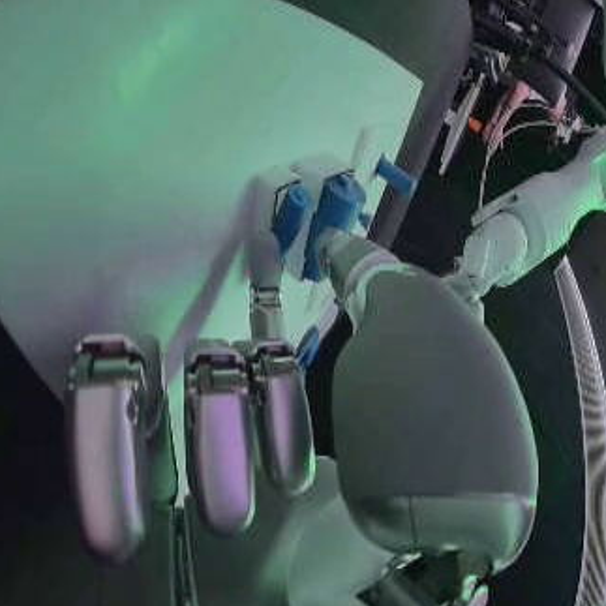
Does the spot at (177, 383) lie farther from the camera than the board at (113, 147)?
Yes
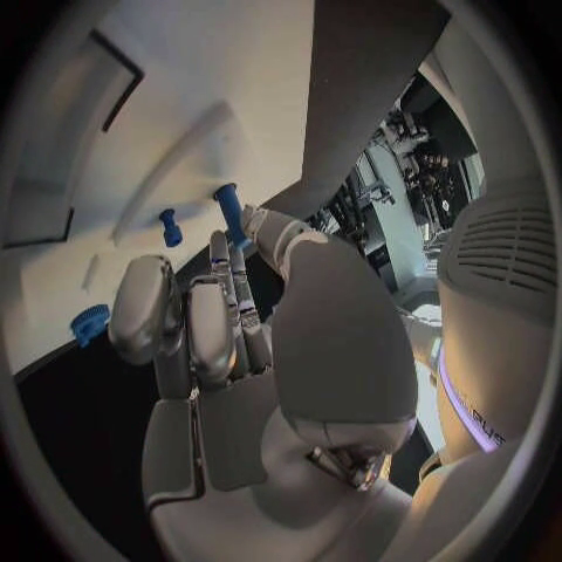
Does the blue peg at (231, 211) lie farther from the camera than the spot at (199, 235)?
No
